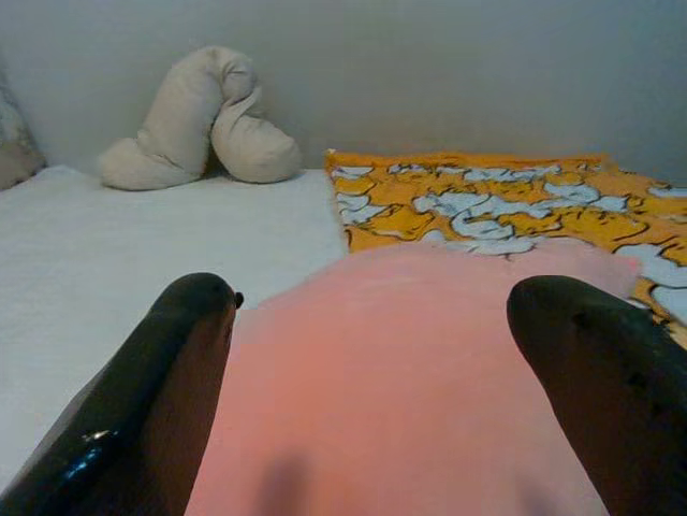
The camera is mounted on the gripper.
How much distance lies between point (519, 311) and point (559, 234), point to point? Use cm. Close to 64.9 cm.
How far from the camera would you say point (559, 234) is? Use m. Looks like 0.679 m.
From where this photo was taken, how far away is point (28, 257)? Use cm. Maybe 64.6 cm.
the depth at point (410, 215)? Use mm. Its depth is about 759 mm.
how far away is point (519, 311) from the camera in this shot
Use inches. 4.0 in.
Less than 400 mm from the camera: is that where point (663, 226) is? no
